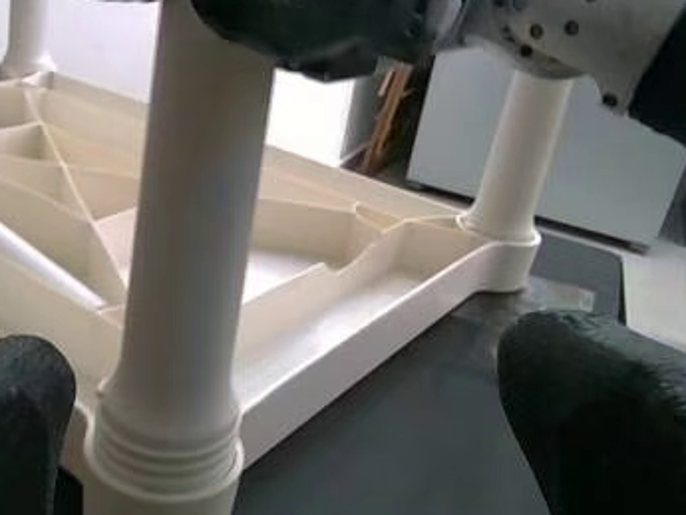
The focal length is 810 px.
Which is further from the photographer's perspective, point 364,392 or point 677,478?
point 364,392

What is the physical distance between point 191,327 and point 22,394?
147 millimetres

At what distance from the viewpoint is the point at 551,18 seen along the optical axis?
310 mm

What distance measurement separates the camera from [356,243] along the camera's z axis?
52.0cm

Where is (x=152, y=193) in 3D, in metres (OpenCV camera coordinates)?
(-0.051, -0.017, 0.213)

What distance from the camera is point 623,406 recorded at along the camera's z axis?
0.260ft

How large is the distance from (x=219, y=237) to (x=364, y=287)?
270 millimetres

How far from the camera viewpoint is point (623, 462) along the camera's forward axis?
8.0 cm

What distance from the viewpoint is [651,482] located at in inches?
3.00

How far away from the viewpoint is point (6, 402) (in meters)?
0.076

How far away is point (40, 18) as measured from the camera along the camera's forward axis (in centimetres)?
63.6

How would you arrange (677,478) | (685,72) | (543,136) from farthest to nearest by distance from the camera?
(543,136) → (685,72) → (677,478)

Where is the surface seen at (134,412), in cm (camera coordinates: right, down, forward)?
(-6.3, 4.6, 23.7)

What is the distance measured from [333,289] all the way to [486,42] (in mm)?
167

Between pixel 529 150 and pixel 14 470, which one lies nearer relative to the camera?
pixel 14 470

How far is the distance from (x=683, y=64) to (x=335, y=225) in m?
0.258

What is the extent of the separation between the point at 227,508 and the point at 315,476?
62mm

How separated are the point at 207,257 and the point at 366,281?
0.271 m

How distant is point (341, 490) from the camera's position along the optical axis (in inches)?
12.45

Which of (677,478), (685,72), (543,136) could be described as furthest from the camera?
(543,136)

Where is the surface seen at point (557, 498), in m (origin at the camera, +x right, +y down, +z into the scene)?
(0.023, 0.026, 0.092)

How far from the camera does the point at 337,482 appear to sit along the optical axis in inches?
12.59

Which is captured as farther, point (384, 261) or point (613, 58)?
point (384, 261)
